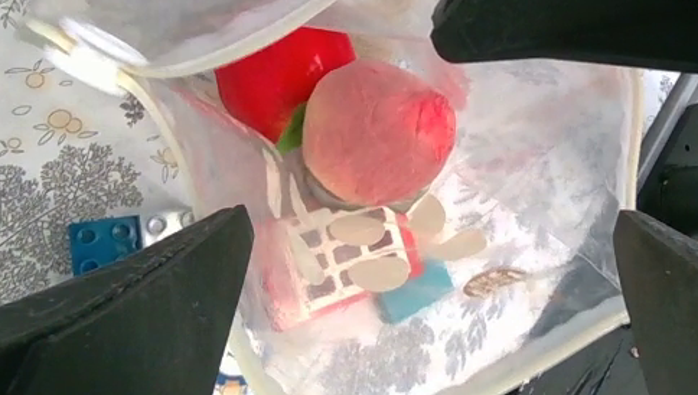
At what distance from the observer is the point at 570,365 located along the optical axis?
0.464 m

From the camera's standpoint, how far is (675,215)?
0.476m

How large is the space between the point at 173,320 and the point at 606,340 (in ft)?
1.447

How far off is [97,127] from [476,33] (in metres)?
0.265

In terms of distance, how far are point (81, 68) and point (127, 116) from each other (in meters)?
0.034

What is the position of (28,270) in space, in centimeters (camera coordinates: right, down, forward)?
(-16.3, 3.6, 34.8)

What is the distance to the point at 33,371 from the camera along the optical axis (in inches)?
3.07

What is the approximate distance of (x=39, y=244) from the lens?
351 millimetres

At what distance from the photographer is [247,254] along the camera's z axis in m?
0.155

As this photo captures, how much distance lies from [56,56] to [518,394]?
1.202ft

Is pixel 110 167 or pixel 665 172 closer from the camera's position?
pixel 110 167

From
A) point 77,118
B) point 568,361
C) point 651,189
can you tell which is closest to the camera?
point 77,118

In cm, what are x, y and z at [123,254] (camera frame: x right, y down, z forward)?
(-11.5, 2.8, 34.3)

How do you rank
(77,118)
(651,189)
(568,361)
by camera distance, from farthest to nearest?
1. (651,189)
2. (568,361)
3. (77,118)

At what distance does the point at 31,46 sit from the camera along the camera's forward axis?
0.356m

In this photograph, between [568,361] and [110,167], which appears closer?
[110,167]

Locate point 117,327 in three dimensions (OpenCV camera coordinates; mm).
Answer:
(-32, 18, 95)

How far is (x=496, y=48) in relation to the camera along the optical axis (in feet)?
0.541

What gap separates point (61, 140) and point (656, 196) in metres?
0.437

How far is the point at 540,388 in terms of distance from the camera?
45.2 centimetres

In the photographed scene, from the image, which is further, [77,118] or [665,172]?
[665,172]

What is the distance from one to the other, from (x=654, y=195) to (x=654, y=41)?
0.398 m

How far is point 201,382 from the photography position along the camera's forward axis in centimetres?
12.8
